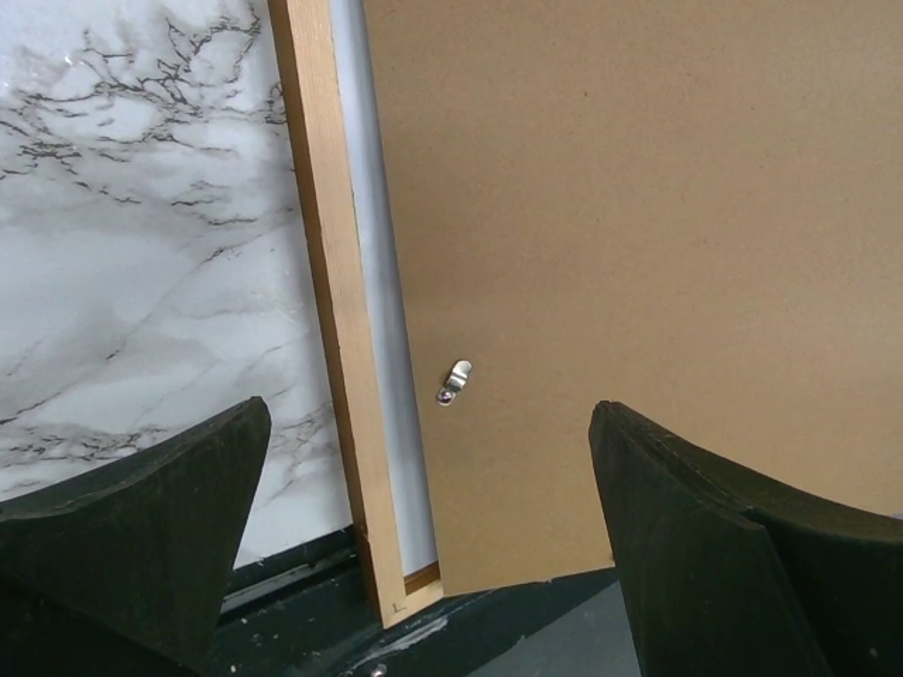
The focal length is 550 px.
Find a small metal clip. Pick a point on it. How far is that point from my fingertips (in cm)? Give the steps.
Where the fingertips would meet: pixel (431, 415), depth ≈ 14.9 cm
Small metal clip: pixel (456, 381), depth ≈ 25.5 cm
Ahead = object depth − fingertip depth = 25.5 − 14.9 = 10.6 cm
Right of the fingertips ≈ 0.7 cm
Down from the fingertips ≈ -0.2 cm
Straight-line distance = √(ahead² + right² + down²) = √(10.6² + 0.7² + (-0.2)²) = 10.6 cm
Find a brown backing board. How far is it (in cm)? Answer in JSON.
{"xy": [646, 196], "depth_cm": 23.1}
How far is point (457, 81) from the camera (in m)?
0.211
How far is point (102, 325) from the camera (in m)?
0.195
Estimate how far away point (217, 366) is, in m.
0.222
